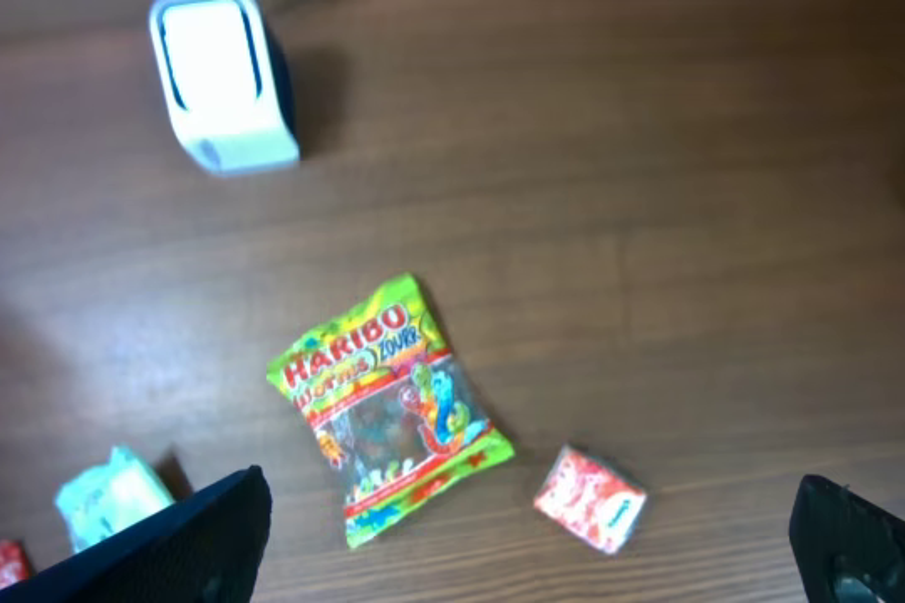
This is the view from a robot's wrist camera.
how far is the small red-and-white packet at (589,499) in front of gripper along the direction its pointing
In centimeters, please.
23.8 cm
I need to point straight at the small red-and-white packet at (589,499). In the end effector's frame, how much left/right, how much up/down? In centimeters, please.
Right: 4.3 cm, down: 23.6 cm
